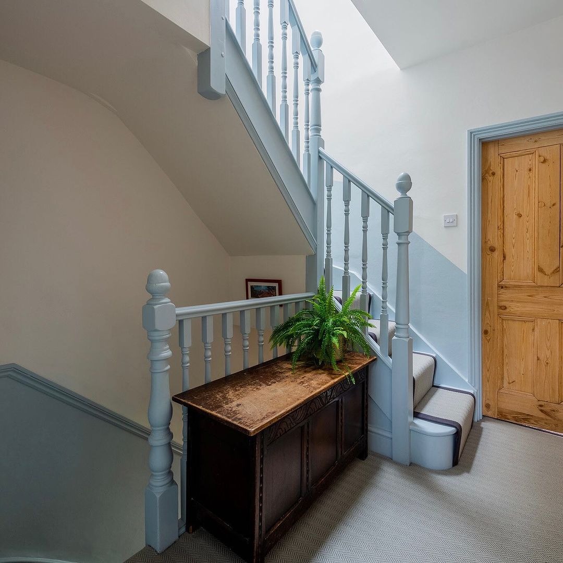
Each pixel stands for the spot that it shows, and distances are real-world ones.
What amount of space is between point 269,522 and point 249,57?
3.40m

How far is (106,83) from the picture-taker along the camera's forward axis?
1.70 meters

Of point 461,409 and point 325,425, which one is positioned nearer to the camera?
point 325,425

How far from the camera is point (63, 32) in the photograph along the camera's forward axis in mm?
1327

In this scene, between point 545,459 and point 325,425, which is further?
point 545,459

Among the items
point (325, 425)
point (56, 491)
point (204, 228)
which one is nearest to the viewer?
point (325, 425)

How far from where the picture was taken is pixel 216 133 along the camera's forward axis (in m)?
1.73

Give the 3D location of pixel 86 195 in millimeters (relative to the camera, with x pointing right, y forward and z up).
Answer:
(-1127, 1952, 496)

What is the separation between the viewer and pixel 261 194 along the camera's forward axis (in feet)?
6.59

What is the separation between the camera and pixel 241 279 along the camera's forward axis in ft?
9.39

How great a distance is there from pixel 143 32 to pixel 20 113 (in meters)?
0.88

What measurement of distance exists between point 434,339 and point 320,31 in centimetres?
297

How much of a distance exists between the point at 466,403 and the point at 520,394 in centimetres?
46

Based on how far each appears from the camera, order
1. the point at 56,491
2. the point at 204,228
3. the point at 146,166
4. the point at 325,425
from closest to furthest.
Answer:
the point at 325,425 < the point at 56,491 < the point at 146,166 < the point at 204,228

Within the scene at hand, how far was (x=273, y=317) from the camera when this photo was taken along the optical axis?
1939 mm

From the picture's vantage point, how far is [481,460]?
191 cm

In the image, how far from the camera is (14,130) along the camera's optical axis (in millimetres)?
1673

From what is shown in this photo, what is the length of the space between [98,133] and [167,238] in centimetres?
75

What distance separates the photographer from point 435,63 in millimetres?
2477

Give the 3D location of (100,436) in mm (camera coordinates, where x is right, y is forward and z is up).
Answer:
(-1085, 2027, -929)

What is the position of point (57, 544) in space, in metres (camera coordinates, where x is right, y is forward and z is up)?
(-1.25, 1.88, -1.46)

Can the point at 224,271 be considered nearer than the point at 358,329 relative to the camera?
No

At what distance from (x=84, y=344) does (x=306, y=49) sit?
221 centimetres
